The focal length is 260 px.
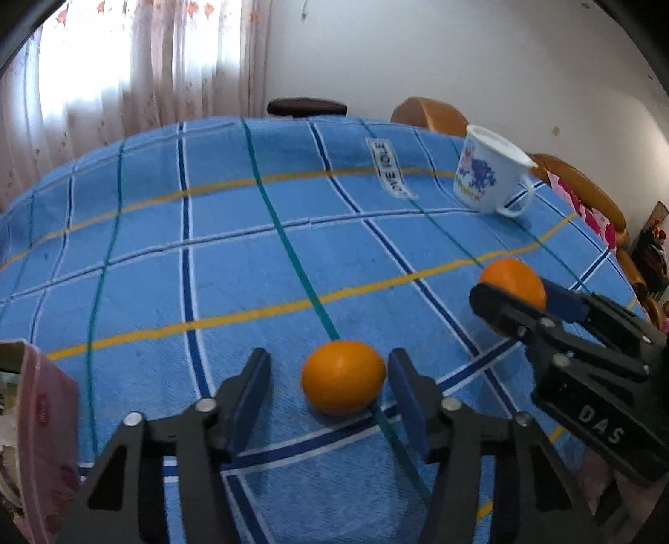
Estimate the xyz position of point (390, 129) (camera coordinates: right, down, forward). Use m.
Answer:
(0.076, -0.192, 0.307)

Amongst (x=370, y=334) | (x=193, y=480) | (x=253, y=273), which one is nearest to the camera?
(x=193, y=480)

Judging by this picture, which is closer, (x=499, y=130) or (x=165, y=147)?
(x=165, y=147)

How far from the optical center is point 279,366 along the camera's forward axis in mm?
125

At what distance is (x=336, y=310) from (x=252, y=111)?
7.307 ft

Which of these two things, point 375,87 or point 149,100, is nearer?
point 149,100

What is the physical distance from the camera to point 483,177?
0.264 metres

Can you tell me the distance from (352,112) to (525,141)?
1715 mm

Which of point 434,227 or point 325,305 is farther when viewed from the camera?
point 434,227

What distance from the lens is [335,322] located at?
0.149 meters

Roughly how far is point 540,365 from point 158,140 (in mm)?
355

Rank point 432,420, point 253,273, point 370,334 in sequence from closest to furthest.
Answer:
point 432,420 → point 370,334 → point 253,273

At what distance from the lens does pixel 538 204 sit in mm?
288

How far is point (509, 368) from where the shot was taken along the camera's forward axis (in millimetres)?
134

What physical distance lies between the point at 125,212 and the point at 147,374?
185 mm

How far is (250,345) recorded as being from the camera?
0.130 meters

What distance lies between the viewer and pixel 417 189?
29.9 centimetres

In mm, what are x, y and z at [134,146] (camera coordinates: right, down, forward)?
(-223, -147, 204)

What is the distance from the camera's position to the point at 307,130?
0.263 m

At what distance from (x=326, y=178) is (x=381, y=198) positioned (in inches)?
2.45

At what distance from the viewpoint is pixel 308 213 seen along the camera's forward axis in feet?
0.732

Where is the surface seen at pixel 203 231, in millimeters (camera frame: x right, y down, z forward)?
(-106, -34, 190)

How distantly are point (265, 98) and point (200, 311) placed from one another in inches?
96.08
